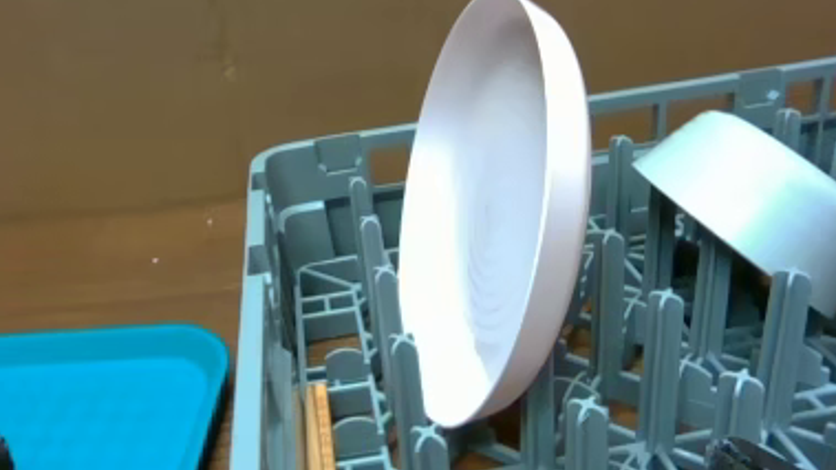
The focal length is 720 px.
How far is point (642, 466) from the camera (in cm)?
29.8
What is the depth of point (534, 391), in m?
0.288
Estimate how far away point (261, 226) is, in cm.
36.0
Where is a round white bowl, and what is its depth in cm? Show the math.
Position in the image: (755, 193)
Opposite edges: (730, 245), (795, 153)
Size in pixels = sqrt((795 - 730)^2 + (245 - 153)^2) = 113 px
True size: about 4.9 cm
Distance from the camera = focal length * true size / size in pixels = 720 * 4.9 / 113 = 31.2 cm
